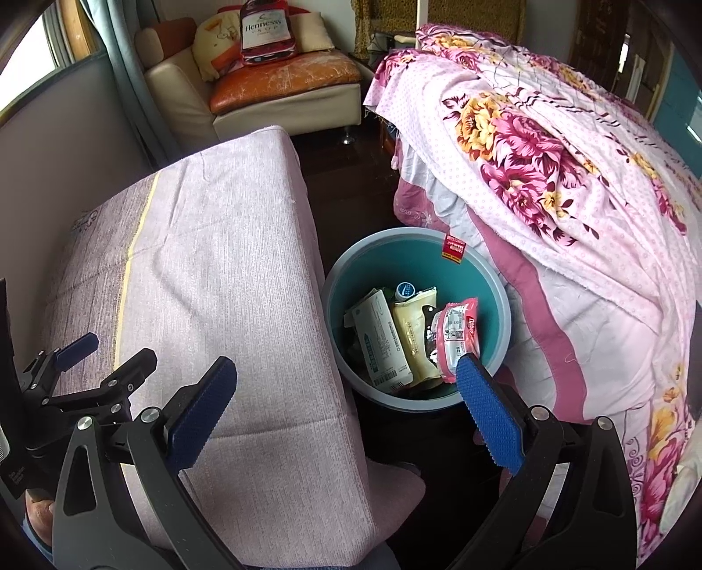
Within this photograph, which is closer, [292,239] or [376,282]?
[292,239]

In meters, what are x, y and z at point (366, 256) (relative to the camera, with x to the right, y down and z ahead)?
(0.026, -0.035, 0.356)

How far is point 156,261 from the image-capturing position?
0.289m

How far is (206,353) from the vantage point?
227mm

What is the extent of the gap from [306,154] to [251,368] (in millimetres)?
1210

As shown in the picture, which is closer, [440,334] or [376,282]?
[440,334]

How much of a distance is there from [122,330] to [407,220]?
0.653m

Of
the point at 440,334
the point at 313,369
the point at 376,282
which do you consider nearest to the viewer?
the point at 313,369

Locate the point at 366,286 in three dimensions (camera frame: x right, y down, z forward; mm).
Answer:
(30, 6, 405)

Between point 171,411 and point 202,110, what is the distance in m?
1.159

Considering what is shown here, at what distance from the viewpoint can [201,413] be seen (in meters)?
0.074

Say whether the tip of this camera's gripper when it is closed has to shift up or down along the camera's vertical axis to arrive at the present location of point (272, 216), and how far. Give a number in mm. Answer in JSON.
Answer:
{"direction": "up", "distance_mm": 116}

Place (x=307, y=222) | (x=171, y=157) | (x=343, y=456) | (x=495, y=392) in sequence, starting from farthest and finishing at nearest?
1. (x=171, y=157)
2. (x=307, y=222)
3. (x=343, y=456)
4. (x=495, y=392)

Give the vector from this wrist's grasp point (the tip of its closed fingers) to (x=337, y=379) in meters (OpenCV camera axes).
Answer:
(-0.009, 0.047, 0.093)

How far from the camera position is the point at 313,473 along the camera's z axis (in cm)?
17.4

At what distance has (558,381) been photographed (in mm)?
267

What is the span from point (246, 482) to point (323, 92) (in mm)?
1169

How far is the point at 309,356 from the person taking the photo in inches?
8.80

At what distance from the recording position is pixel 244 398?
0.206 meters

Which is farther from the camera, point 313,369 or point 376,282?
point 376,282

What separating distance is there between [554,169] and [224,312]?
0.412m

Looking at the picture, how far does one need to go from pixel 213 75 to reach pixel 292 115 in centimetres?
52.5

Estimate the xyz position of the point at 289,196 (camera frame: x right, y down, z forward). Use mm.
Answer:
(-73, -110, 325)

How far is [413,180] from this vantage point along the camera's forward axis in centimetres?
57.8

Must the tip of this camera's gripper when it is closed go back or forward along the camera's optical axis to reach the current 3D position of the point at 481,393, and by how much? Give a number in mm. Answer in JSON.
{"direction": "back", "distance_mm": 47}

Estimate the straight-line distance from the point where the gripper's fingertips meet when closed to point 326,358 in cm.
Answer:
10.3

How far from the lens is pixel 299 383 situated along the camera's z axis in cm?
21.1
